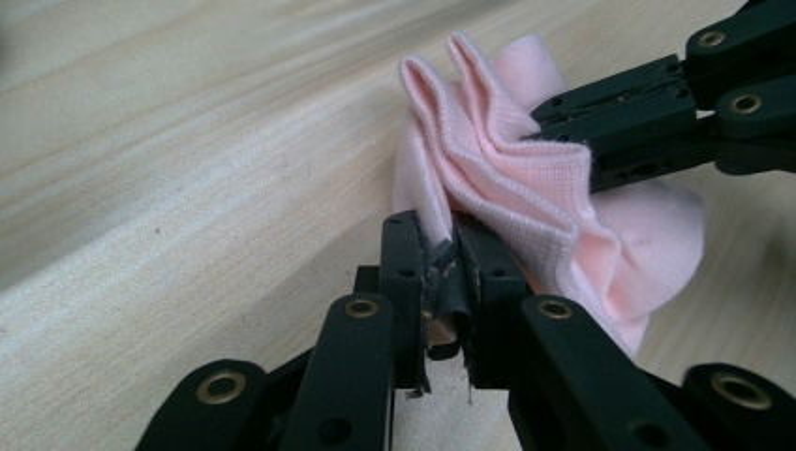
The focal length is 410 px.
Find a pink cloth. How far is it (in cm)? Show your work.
Position in the image: (607, 247)
Edge pixels: (402, 79), (682, 284)
Apparent size = √((682 - 402)² + (284 - 79)²) = 347 px
Actual size ≈ 8.8 cm
Depth = focal length · actual size / apparent size = 410 · 8.8 / 347 = 10.4 cm
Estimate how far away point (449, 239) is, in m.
0.084
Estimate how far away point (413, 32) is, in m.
0.150
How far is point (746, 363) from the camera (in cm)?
14.6
